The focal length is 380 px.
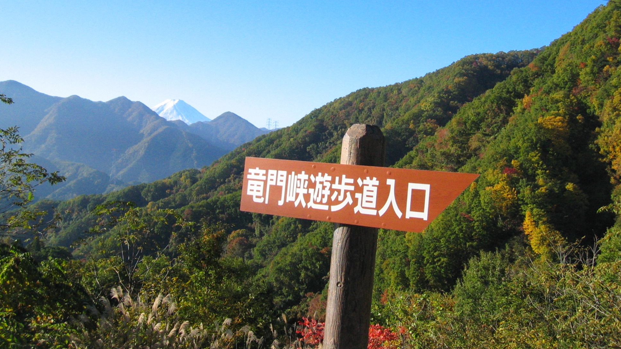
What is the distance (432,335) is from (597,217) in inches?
1128

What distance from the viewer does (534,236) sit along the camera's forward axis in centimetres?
2420

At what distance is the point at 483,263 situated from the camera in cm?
1873

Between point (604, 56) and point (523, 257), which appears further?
point (604, 56)

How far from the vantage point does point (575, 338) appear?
3.83 meters

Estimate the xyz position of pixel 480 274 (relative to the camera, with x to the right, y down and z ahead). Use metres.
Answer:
(8.00, 4.70, 17.98)

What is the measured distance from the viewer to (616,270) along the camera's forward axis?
408 centimetres

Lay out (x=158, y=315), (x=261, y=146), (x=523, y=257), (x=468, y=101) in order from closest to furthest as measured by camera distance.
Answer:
(x=158, y=315) → (x=523, y=257) → (x=468, y=101) → (x=261, y=146)

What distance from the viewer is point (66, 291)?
2.84 meters

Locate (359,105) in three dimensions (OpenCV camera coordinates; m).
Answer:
(10.28, -14.58, 79.86)

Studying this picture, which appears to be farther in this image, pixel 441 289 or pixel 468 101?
pixel 468 101

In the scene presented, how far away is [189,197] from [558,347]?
6327 cm

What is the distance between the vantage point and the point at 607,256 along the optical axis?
1322cm

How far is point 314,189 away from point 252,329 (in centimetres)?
535

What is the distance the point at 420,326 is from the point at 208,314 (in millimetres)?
3449

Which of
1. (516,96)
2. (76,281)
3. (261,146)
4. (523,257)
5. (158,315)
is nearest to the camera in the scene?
(158,315)

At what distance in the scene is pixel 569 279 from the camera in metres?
4.38

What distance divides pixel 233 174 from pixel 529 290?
2402 inches

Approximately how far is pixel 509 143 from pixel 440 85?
35.9 m

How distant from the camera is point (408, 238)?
28748 millimetres

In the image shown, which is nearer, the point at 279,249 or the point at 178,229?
the point at 178,229

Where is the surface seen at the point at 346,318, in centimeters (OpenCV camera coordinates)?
(17, 69, 183)

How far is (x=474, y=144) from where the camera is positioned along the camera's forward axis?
1490 inches
